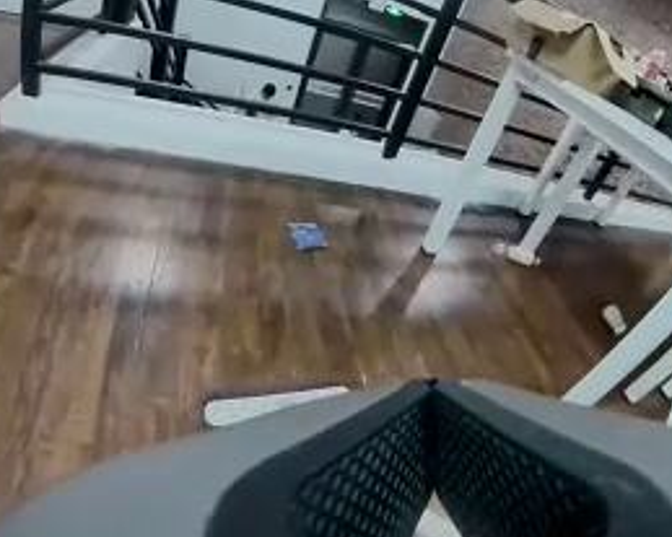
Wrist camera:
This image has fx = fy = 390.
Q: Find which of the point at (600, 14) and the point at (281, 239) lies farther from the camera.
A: The point at (600, 14).
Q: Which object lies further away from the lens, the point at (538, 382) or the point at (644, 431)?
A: The point at (538, 382).
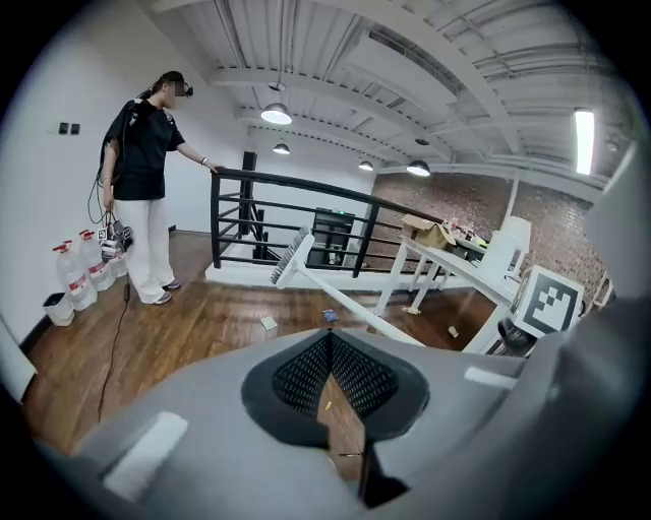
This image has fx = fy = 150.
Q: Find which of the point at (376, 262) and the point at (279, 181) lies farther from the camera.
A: The point at (376, 262).
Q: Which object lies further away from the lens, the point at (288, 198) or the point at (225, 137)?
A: The point at (288, 198).
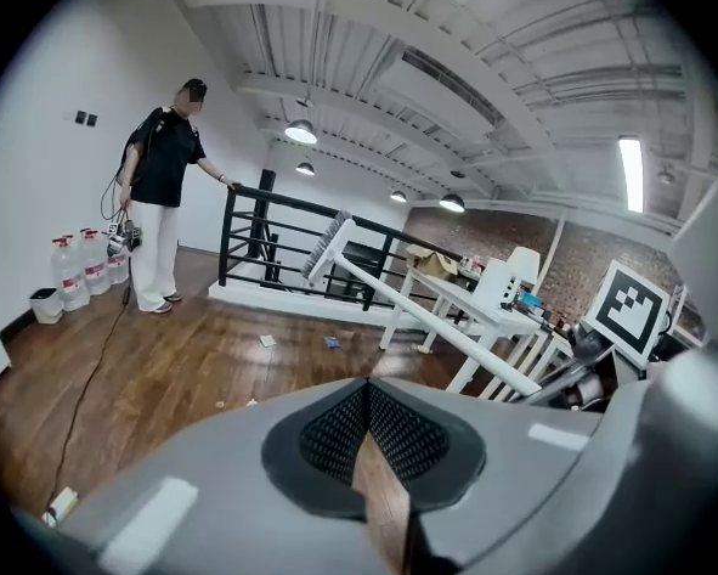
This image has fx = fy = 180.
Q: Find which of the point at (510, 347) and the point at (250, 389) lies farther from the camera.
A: The point at (510, 347).
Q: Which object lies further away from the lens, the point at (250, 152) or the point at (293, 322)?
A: The point at (250, 152).
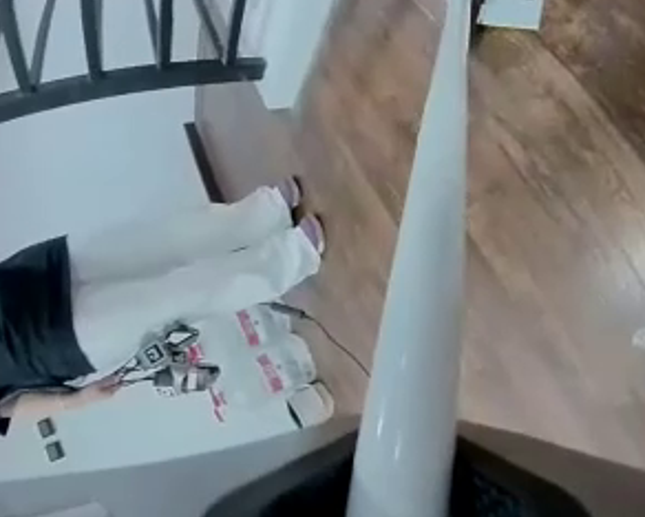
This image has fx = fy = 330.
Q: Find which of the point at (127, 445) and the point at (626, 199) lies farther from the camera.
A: The point at (127, 445).
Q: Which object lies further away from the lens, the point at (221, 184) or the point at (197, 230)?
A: The point at (221, 184).
